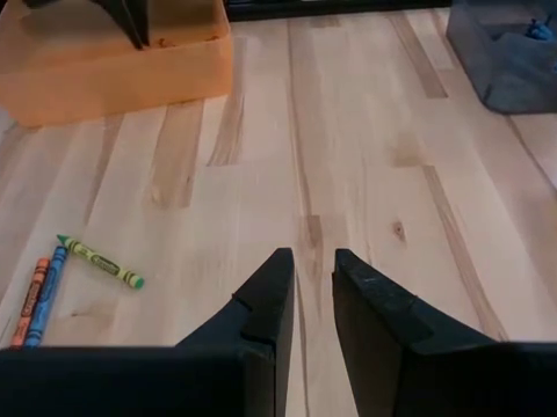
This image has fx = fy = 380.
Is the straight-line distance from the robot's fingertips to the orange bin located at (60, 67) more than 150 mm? Yep
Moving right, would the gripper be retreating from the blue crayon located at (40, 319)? Yep
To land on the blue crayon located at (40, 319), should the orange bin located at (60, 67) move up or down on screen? Down
